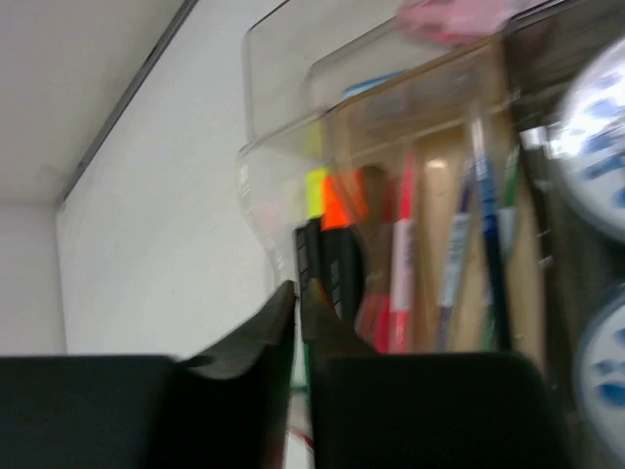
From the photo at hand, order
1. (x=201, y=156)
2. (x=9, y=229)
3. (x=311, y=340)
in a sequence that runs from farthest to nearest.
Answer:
(x=9, y=229), (x=201, y=156), (x=311, y=340)

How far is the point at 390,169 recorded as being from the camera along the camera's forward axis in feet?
0.73

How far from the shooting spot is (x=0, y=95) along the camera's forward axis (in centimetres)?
48.6

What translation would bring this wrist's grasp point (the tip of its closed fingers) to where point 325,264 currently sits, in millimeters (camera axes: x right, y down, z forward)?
(12, -3, 83)

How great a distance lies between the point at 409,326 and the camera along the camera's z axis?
19.5cm

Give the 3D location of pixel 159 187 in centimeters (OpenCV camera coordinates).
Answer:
(-18.1, -5.9, 45.0)

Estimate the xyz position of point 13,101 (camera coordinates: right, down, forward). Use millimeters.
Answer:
(-394, -178, 499)

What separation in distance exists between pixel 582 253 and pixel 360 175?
11.2cm

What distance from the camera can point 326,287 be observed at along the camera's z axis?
230mm

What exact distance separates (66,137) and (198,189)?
13.58 inches

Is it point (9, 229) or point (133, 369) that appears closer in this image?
point (133, 369)

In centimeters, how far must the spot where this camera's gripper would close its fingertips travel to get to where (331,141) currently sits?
7.6

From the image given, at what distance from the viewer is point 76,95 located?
0.52 meters

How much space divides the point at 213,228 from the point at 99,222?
0.32 meters

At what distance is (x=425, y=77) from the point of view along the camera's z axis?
161 millimetres

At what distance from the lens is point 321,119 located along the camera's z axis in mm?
188

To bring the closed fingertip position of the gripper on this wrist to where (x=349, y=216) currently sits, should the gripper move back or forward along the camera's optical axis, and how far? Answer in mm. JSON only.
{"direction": "forward", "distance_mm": 43}

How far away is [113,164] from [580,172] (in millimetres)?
579

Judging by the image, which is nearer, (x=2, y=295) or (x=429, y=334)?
(x=429, y=334)

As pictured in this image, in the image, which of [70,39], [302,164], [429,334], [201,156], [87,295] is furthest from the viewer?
[87,295]

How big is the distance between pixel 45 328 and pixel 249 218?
22.11 inches

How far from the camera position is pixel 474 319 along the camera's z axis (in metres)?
0.20

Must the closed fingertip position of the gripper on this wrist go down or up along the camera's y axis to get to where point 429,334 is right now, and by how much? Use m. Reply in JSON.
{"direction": "down", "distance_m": 0.035}

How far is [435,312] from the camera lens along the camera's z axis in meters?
0.21

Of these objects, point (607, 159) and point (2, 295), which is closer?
point (607, 159)

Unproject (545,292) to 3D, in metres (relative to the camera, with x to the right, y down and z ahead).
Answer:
(0.085, 0.020, 0.141)

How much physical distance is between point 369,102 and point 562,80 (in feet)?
0.29
